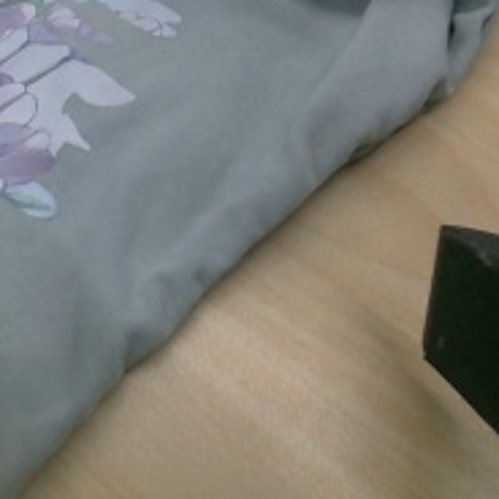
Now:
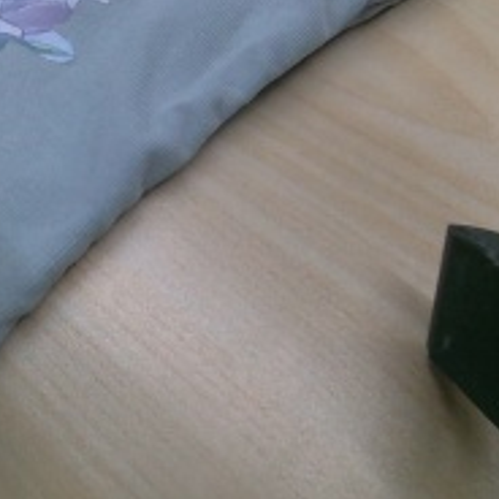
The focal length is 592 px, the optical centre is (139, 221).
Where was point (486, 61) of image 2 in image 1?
[484, 201]
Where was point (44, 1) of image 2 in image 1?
[26, 148]
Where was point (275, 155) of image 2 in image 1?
[262, 321]
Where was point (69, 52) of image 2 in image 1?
[51, 207]
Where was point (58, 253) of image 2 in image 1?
[37, 445]
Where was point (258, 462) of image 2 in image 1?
out of view
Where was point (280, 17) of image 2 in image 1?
[265, 169]
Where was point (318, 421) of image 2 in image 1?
out of view
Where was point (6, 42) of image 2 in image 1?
out of view
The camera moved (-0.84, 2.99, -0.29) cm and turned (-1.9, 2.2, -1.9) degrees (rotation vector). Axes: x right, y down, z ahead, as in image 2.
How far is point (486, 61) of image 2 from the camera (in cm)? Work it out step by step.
Match in image 1: (484, 201)
Lens distortion: small
Without the rotation = (484, 201) rotated by (1.9, -2.2, 1.9) degrees = (455, 193)
Shift in y = 193 − 61 = 132 px
Pixels from centre = 193 − 221 = -28 px
Depth = (focal length × move down − pixels from centre × move ahead) ÷ shift = (592 × 2.99 − (-28) × (-0.29)) ÷ 132 = (1770.08 − 8.12) ÷ 132 = 1761.96 ÷ 132 = 13.3 cm
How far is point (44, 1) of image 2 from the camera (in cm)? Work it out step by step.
Match in image 1: (26, 148)
Lens distortion: small
Without the rotation = (26, 148) rotated by (1.9, -2.2, 1.9) degrees = (5, 123)
Shift in y = 123 − 1 = 122 px
Pixels from centre = 123 − 221 = -98 px
Depth = (focal length × move down − pixels from centre × move ahead) ÷ shift = (592 × 2.99 − (-98) × (-0.29)) ÷ 122 = (1770.08 − 28.42) ÷ 122 = 1741.66 ÷ 122 = 14.3 cm
